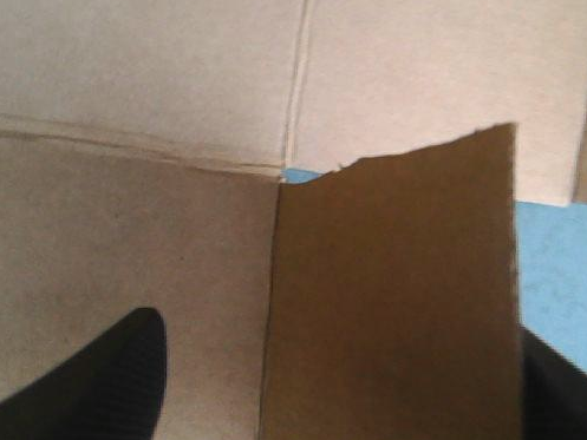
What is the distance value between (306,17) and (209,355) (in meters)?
0.105

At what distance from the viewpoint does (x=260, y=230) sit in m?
0.175

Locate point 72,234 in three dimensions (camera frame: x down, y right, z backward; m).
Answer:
(0.004, -0.058, -0.158)

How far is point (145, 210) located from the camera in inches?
6.42

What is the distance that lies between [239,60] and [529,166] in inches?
4.41

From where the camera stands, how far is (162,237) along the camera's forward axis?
0.165 meters

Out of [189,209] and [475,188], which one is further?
[189,209]

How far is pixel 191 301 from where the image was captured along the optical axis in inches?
6.72

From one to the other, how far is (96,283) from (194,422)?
0.051m

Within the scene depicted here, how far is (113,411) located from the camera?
0.097m

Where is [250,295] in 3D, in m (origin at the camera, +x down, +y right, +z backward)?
(0.023, -0.013, -0.176)

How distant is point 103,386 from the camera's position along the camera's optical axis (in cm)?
9.2

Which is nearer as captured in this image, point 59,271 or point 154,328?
point 154,328

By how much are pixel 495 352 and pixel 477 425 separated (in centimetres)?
1.3

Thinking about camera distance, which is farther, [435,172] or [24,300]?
[24,300]

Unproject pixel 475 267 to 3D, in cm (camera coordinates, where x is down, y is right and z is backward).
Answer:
(0.8, 3.1, -9.8)

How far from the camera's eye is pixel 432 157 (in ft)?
0.358

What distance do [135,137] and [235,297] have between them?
5.4 centimetres

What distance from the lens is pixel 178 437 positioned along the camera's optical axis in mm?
176

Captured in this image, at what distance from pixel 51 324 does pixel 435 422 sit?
0.348 feet

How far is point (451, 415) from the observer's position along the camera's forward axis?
0.099 metres
